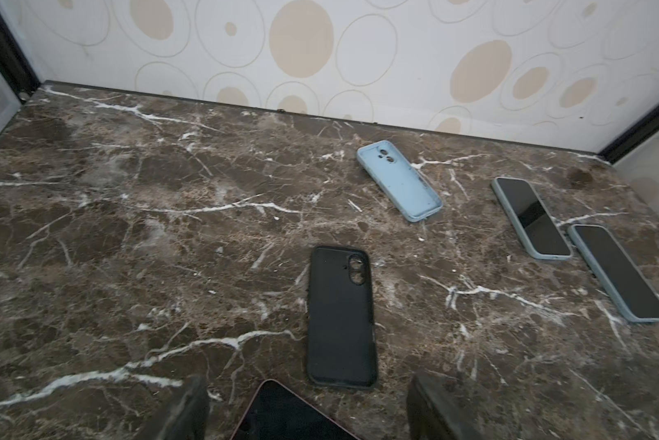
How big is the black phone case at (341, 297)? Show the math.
True span ≈ 14.9 cm
Endpoints: (341, 246), (341, 386)
Span in pixels = 386 − 246 = 140 px
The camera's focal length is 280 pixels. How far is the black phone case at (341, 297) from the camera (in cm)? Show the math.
Distance from the camera = focal length × true span ÷ span in pixels = 280 × 14.9 ÷ 140 = 29.8 cm
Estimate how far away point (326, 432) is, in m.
0.243
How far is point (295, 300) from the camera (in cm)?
31.0
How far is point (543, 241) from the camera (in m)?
0.420
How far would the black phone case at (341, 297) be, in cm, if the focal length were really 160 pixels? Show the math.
Distance from the camera = focal length × true span ÷ span in pixels = 160 × 14.9 ÷ 140 = 17.0 cm
